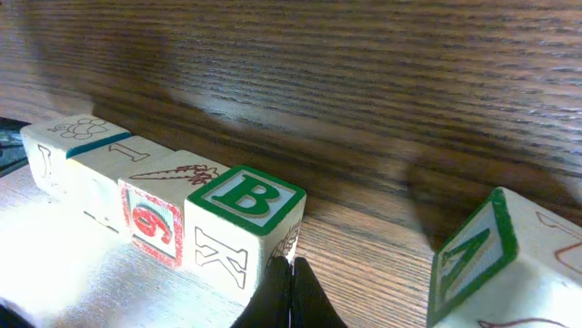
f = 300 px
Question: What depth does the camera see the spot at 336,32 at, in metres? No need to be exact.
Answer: around 0.08 metres

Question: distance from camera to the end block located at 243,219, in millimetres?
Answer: around 86 millimetres

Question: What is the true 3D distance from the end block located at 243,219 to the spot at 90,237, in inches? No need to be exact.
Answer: around 7 inches

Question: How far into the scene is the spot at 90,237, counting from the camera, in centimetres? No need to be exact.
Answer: around 20 centimetres

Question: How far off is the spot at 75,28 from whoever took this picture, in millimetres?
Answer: around 131 millimetres

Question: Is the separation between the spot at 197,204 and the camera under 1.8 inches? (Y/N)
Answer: N

